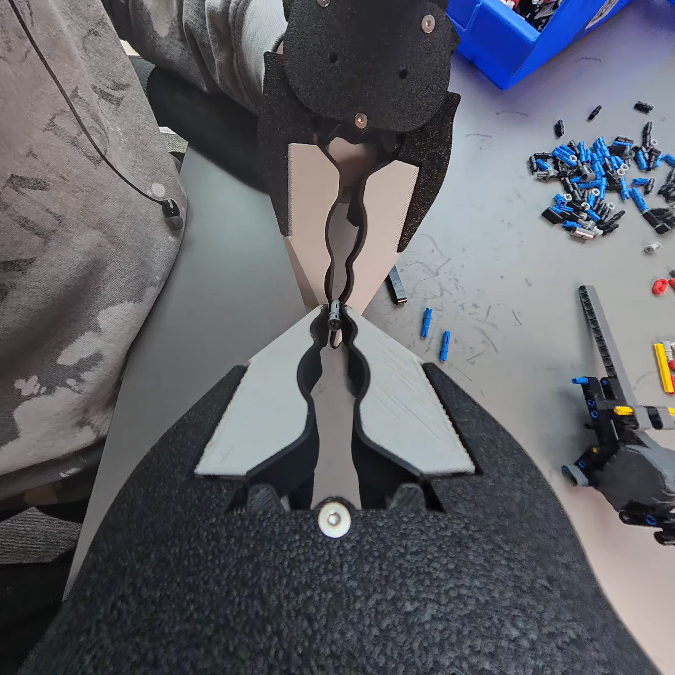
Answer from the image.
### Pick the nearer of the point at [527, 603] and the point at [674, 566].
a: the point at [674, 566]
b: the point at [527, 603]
b

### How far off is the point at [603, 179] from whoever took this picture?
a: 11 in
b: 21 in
a

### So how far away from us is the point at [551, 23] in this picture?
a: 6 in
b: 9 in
b

